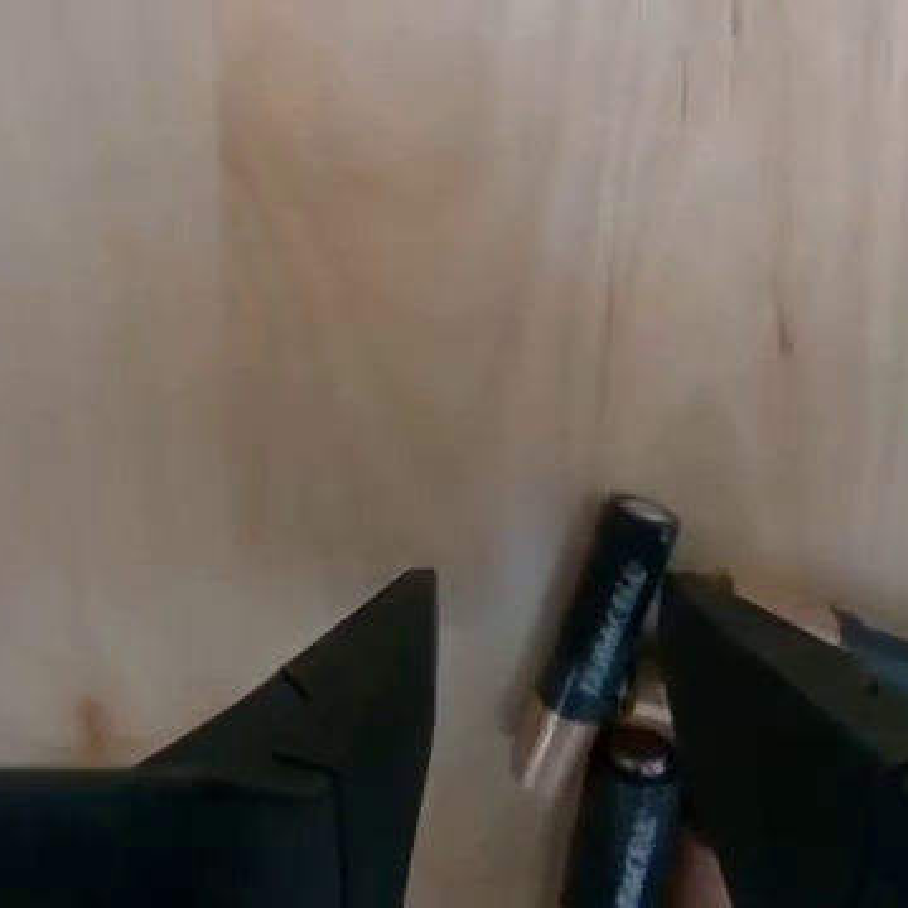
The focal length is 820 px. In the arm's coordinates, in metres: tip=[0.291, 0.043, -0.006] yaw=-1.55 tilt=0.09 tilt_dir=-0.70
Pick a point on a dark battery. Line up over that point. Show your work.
Dark battery: pixel (593, 641)
Where the gripper would land: (559, 595)
Offset right in the image ≈ 0.004 m
Offset up in the image ≈ -0.005 m
Image right, in the arm's axes = (cos(yaw), sin(yaw)) = (cos(-1.55), sin(-1.55)) = (0.021, -1.000)
Image up, in the arm's axes = (-sin(yaw), cos(yaw)) = (1.000, 0.021)
Move = offset right × image right + offset up × image up = 0.004 × (0.021, -1.000) + (-0.005) × (1.000, 0.021) = (-0.005, -0.004) m
New position = tip + move = (0.291, 0.043) + (-0.005, -0.004) = (0.286, 0.039) m
Distance to move = √((-0.005)² + (-0.004)²) = 0.006 m
Lined up before moving (within 0.02 m)? 0.006 < 0.02, so yes
